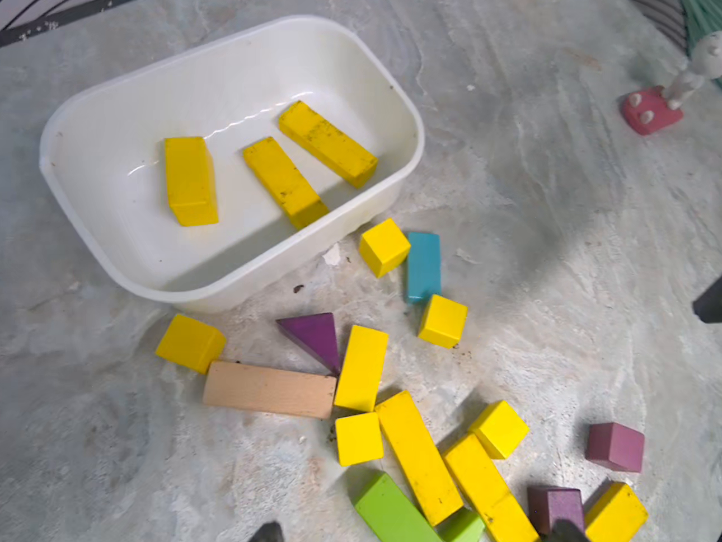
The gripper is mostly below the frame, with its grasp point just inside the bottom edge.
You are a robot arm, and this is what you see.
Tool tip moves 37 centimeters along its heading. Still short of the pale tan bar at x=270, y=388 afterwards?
Nope.
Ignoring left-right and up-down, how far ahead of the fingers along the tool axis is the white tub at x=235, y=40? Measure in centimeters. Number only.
28.8
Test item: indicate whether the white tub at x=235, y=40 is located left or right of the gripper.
left
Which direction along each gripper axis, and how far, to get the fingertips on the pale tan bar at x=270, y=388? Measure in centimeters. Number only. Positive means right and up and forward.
(-10.5, -7.7, 15.9)
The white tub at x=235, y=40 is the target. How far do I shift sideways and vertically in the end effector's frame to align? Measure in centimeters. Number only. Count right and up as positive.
(-14.0, 13.6)
